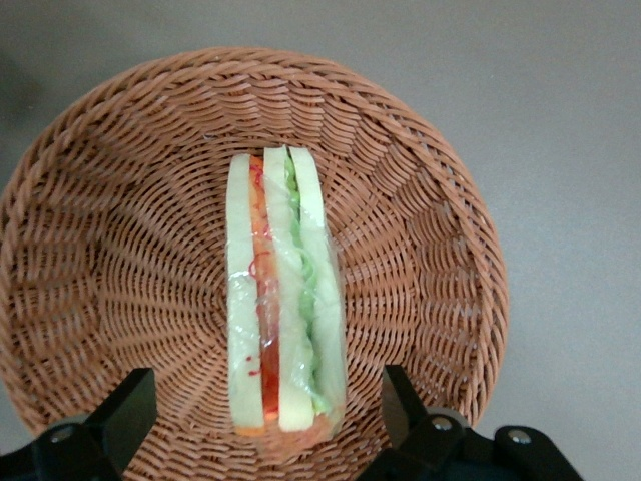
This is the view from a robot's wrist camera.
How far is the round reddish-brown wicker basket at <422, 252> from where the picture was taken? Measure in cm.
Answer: 24.6 centimetres
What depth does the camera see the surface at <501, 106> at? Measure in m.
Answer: 0.251 metres
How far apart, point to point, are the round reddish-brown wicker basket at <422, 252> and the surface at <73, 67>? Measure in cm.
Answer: 25.4 centimetres
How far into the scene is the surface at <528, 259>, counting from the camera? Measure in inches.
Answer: 10.5 inches
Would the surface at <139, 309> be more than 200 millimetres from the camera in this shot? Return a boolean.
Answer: true
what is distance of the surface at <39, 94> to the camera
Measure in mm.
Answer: 254 millimetres
